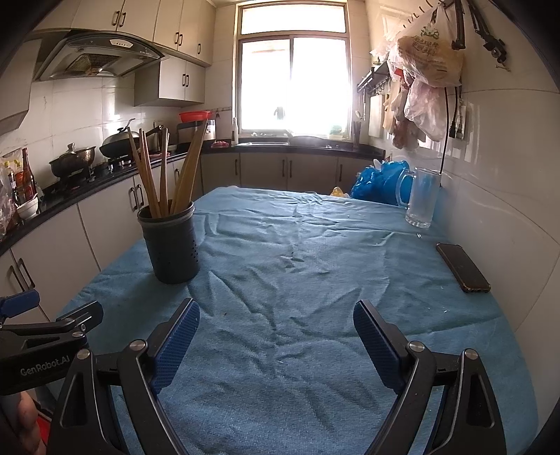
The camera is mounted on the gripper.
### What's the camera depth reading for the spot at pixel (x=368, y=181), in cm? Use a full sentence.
The spot at pixel (x=368, y=181) lies at roughly 86.0 cm from the camera.

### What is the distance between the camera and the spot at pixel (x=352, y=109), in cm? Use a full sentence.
From the lens, the spot at pixel (x=352, y=109) is about 164.5 cm away.

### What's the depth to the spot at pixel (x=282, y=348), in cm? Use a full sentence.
From the lens, the spot at pixel (x=282, y=348) is about 20.3 cm away.

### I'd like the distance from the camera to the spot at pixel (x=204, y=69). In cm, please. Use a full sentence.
The photo places the spot at pixel (x=204, y=69) at a depth of 163.9 cm.

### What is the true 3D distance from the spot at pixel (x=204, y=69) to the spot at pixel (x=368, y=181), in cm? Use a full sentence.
distance from the spot at pixel (x=204, y=69) to the spot at pixel (x=368, y=181) is roughly 209.6 cm

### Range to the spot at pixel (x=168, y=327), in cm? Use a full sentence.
From the viewpoint of this photo, the spot at pixel (x=168, y=327) is 8.1 cm away.

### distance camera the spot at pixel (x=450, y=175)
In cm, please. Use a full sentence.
The spot at pixel (x=450, y=175) is at a depth of 54.1 cm.

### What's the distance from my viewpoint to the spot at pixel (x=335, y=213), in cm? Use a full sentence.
The z-distance from the camera to the spot at pixel (x=335, y=213) is 53.1 cm.

